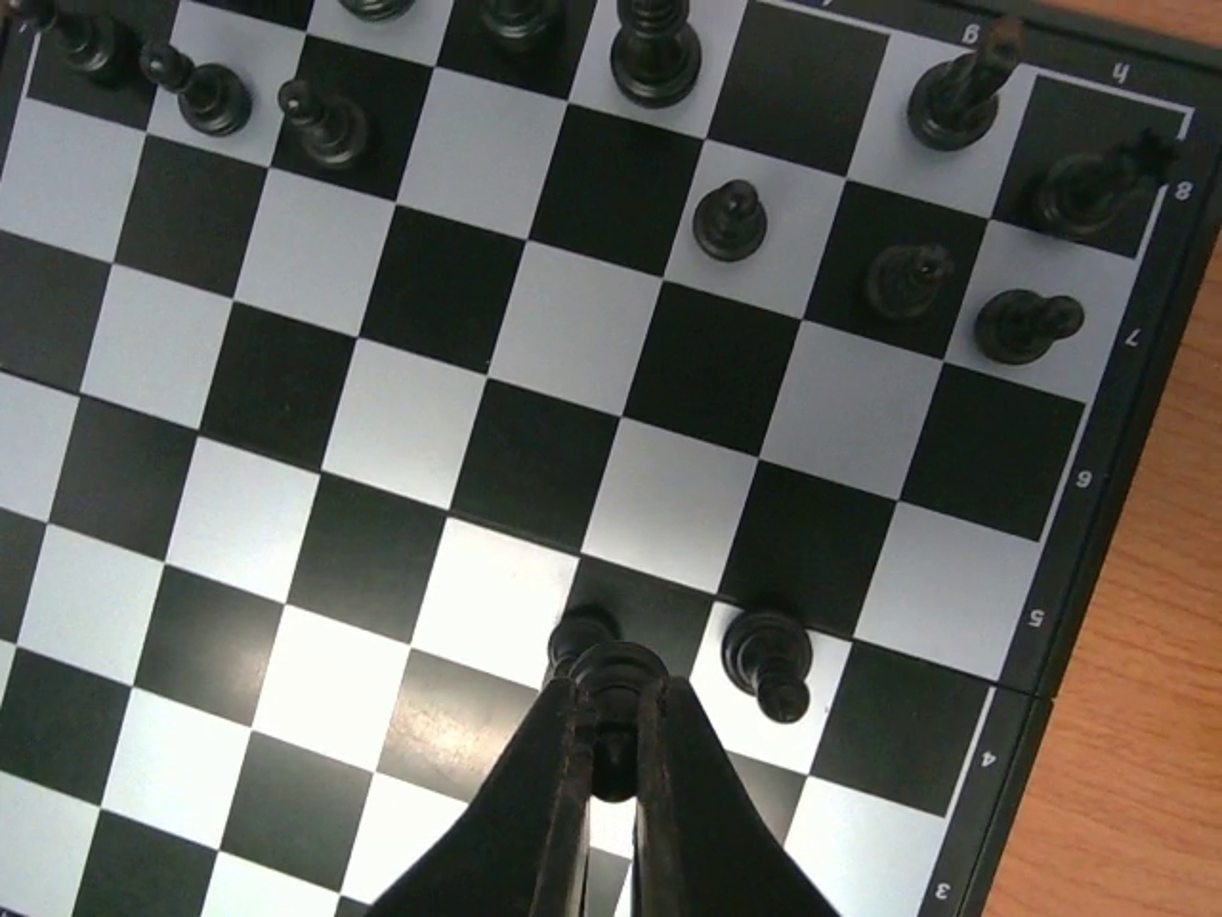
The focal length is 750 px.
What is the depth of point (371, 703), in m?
0.174
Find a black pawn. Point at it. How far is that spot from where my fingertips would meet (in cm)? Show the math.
Where the fingertips would meet: at (621, 709), depth ≈ 9.6 cm
Black pawn: at (655, 48), depth ≈ 14.5 cm
Ahead = object depth − fingertip depth = 14.5 − 9.6 = 4.9 cm
Right of the fingertips ≈ 0.7 cm
Down from the fingertips ≈ -11.2 cm
Straight-line distance = √(ahead² + right² + down²) = √(4.9² + 0.7² + (-11.2)²) = 12.2 cm
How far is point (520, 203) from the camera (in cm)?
16.6
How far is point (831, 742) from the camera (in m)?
0.166
